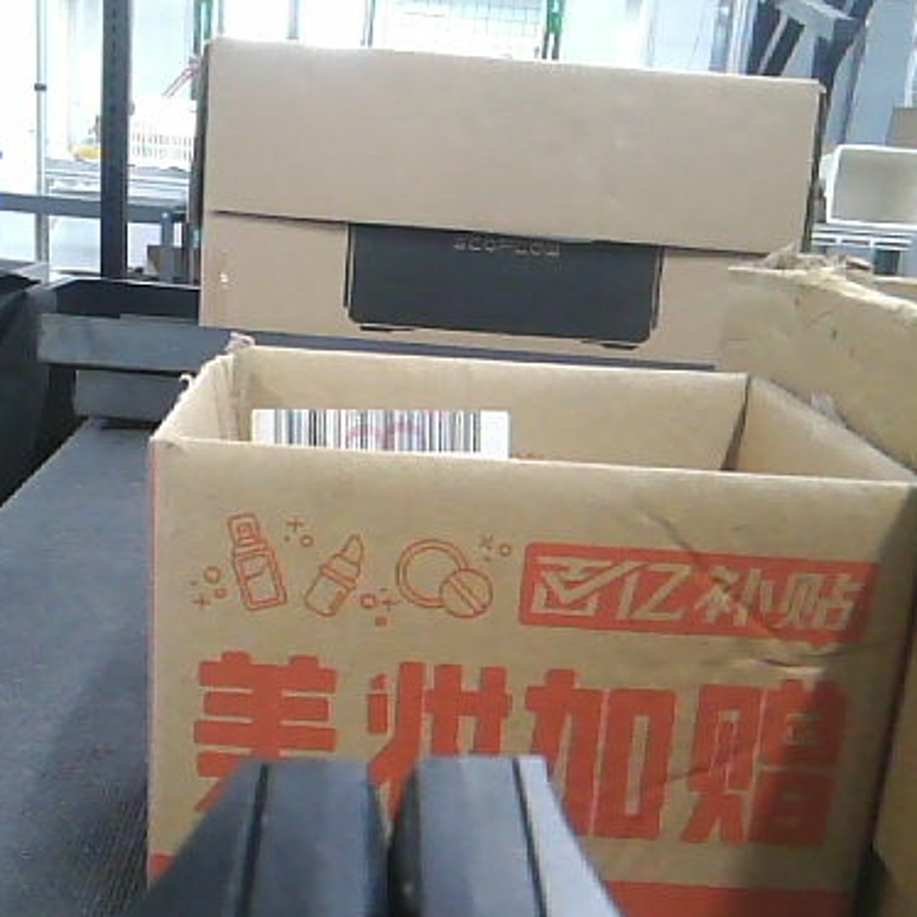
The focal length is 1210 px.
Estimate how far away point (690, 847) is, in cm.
33.8
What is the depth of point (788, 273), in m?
0.441
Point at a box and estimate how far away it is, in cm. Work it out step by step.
Pixel: (653, 601)
Opposite edges: (153, 600), (888, 703)
Apparent size = sqrt((888 - 153)^2 + (703 - 600)^2) = 742 px
Real size: about 19.8 cm
Depth = focal length * real size / apparent size = 1210 * 19.8 / 742 = 32.3 cm
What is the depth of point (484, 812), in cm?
9.2
